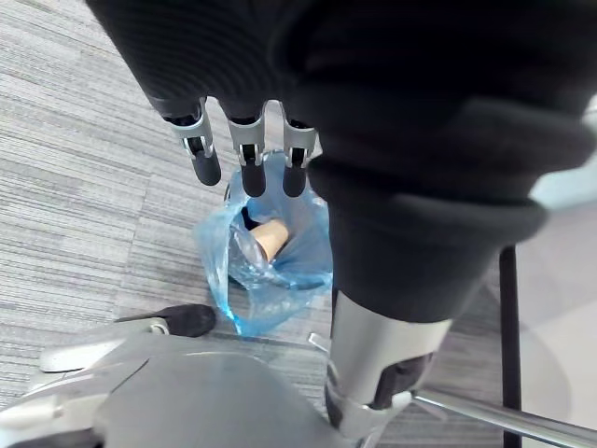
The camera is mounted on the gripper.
Tell me the distance between the camera and the blue bag near (285, 279).
[1] 65.5 cm
[2] 168.3 cm
[3] 40.8 cm
[4] 105.0 cm
Answer: [3] 40.8 cm
What depth would a depth sensor at the camera report for the spot at (14, 40)?
[1] 244.2 cm
[2] 113.4 cm
[3] 24.5 cm
[4] 52.7 cm
Answer: [4] 52.7 cm
Depth-wise, the spot at (365, 295) or the spot at (51, 301): which comes first?
[1] the spot at (51, 301)
[2] the spot at (365, 295)
Answer: [2] the spot at (365, 295)
Give me the depth of the spot at (405, 154).
[1] 5.1 cm
[2] 9.8 cm
Answer: [1] 5.1 cm
